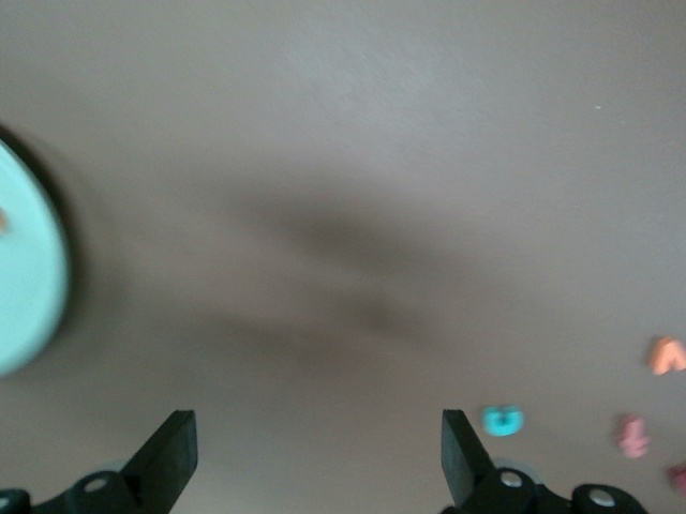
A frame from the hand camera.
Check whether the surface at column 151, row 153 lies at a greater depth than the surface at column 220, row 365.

No.

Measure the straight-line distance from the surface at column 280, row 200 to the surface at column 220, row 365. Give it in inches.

About 5.3 inches.

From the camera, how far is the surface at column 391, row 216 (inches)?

About 10.9 inches.

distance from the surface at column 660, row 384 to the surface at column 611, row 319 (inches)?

About 2.7 inches.

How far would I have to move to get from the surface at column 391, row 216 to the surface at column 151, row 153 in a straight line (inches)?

About 6.4 inches.

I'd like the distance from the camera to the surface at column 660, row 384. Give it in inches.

About 12.1 inches.

